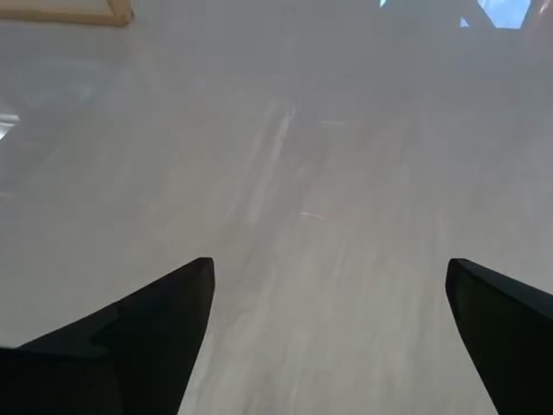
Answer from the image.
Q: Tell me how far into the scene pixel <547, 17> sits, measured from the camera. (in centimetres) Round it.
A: 29 centimetres.
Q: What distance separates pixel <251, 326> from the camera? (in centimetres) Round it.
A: 17 centimetres.
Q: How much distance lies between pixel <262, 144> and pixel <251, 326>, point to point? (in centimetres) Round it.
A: 12 centimetres.
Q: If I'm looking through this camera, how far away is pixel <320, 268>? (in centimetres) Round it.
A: 18 centimetres.
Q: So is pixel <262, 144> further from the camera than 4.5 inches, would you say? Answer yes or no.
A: Yes.
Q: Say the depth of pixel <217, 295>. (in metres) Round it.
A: 0.18 metres.
